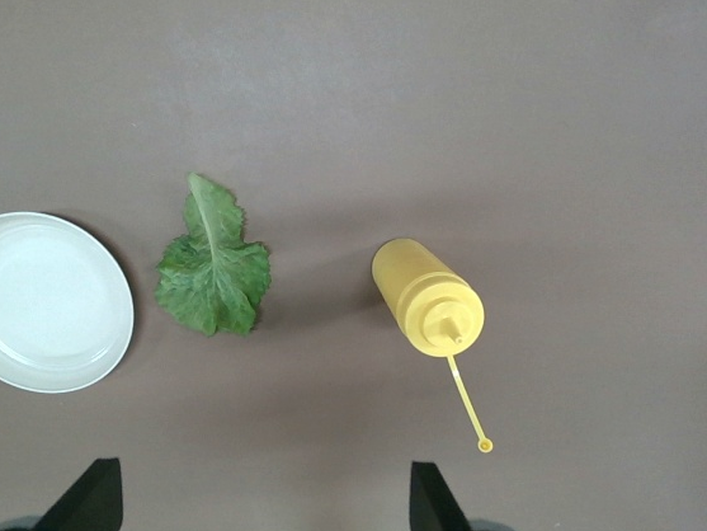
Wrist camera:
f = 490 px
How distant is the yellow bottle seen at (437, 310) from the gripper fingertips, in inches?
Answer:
9.0
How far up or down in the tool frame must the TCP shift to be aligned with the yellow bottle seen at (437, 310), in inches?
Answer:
1.0 up
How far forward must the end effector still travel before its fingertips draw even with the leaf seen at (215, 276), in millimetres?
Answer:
352
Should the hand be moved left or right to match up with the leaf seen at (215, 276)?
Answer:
left
